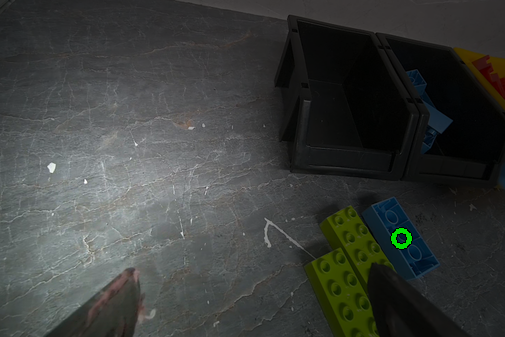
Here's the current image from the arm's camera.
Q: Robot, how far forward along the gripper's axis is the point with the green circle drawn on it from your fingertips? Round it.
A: ~10 cm
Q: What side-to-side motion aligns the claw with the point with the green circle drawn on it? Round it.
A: right 13 cm
